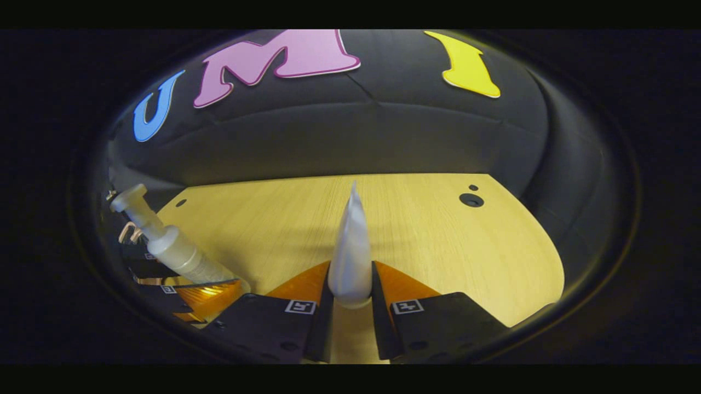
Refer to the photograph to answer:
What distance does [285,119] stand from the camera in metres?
0.273

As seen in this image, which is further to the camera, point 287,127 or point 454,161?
point 454,161

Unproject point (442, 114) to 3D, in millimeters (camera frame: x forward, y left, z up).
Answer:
(260, -205, 245)

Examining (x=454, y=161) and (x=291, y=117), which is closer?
(x=291, y=117)

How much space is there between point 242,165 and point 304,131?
0.225 metres

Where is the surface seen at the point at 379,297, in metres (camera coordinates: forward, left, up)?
(0.089, -0.018, -0.063)

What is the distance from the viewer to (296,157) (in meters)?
0.377

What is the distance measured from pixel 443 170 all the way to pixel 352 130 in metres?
0.290

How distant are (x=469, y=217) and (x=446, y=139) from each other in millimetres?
227

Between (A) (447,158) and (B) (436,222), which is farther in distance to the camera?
(A) (447,158)

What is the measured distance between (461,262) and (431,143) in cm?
31.6

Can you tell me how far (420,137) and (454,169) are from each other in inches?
7.17

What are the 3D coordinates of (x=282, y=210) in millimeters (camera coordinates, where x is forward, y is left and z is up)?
(315, 137, 0)

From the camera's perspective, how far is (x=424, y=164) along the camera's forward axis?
0.400 m

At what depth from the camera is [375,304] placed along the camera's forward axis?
8.2cm

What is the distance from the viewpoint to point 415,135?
324 millimetres

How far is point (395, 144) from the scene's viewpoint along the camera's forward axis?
1.147ft

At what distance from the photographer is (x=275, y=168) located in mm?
403

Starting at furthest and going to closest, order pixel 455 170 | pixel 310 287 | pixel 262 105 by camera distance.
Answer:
pixel 455 170 > pixel 262 105 > pixel 310 287

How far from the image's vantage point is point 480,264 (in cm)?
17.8

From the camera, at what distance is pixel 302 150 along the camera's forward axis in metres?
0.356

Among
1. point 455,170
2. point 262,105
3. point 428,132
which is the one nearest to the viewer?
point 262,105

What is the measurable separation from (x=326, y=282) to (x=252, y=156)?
0.407m
